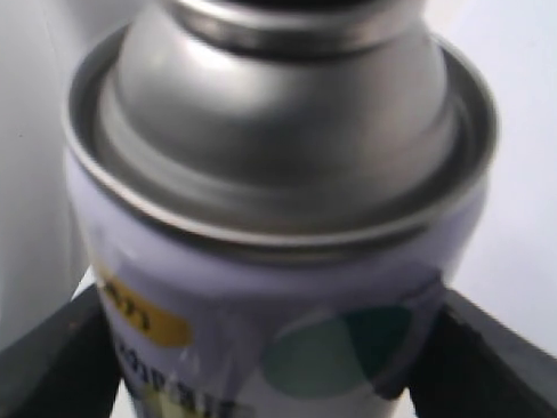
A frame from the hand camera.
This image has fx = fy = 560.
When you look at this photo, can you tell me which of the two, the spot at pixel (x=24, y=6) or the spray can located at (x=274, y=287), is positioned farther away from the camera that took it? That would be the spot at pixel (x=24, y=6).
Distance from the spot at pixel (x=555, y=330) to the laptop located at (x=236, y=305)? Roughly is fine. This image doesn't seem to have a laptop in it.
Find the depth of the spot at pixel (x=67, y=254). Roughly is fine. 94 centimeters from the camera.
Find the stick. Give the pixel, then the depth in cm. I don't see any stick in this image.
